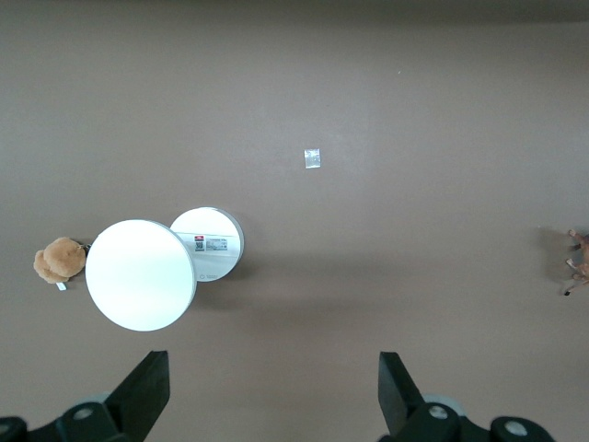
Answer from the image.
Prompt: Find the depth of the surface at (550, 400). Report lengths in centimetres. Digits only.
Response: 61.8

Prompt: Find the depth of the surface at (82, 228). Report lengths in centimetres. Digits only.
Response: 59.6

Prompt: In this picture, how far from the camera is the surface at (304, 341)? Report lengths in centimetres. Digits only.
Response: 61.2

